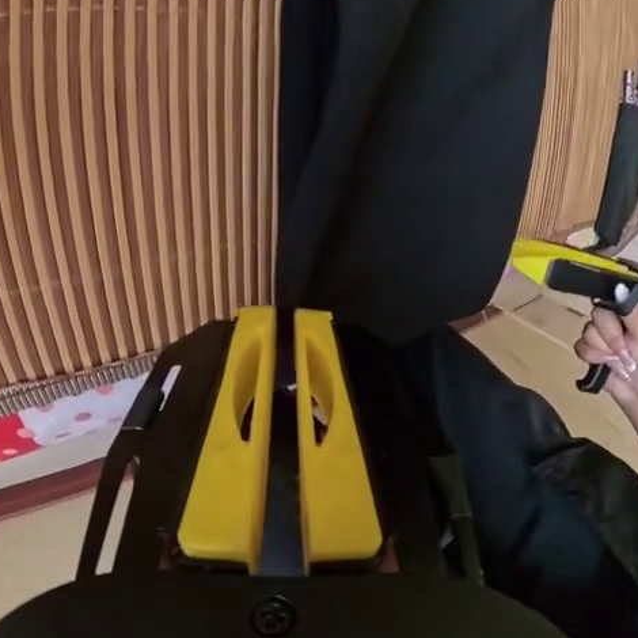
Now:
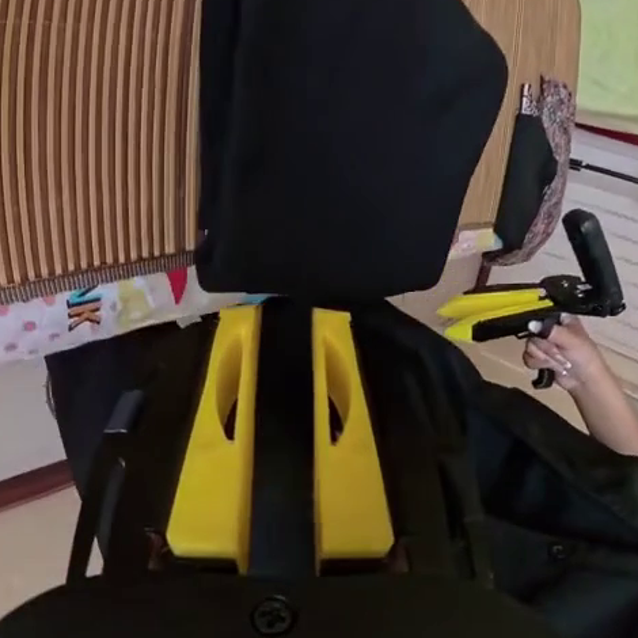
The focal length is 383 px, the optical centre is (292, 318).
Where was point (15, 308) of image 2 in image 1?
[122, 386]
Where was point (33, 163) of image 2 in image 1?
[127, 220]
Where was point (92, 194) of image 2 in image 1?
[204, 250]
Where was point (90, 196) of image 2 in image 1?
[201, 252]
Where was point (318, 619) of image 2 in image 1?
on the gripper
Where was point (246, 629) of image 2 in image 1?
on the gripper
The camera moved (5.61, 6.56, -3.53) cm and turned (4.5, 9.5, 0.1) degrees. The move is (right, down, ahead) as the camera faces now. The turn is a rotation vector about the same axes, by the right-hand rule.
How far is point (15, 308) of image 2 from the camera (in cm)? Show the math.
Same point in image 1: (122, 386)
Lens distortion: too large to triangulate
Depth by eye ≈ 23.5 cm
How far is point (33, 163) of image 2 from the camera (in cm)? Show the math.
Same point in image 1: (127, 220)
Lens distortion: too large to triangulate
Depth by eye ≈ 20.7 cm
